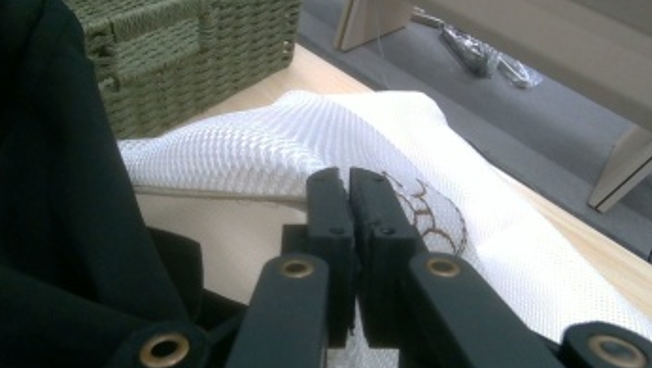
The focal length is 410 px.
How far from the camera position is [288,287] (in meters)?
0.07

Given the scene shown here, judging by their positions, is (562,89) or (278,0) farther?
(562,89)

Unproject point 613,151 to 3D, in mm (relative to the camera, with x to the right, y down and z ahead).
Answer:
(1232, -139, 1813)

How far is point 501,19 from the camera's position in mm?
1400

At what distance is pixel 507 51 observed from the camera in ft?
4.73

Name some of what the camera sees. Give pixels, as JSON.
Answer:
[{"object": "white mesh bag", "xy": [284, 161]}]

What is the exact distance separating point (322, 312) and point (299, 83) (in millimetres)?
437

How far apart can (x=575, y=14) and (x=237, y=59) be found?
126.5 cm

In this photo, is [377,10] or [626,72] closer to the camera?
[626,72]

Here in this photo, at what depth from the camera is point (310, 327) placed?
5.7cm

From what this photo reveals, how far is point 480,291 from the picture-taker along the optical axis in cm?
6.7

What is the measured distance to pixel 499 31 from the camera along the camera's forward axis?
1424mm

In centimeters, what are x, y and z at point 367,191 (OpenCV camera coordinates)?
(1.0, 0.2, 10.0)

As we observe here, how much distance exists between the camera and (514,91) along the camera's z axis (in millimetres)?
2027

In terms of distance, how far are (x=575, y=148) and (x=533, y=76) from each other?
459mm

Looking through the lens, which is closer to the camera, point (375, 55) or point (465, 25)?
point (465, 25)

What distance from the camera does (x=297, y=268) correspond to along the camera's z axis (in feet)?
0.24

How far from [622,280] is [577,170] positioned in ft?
5.02
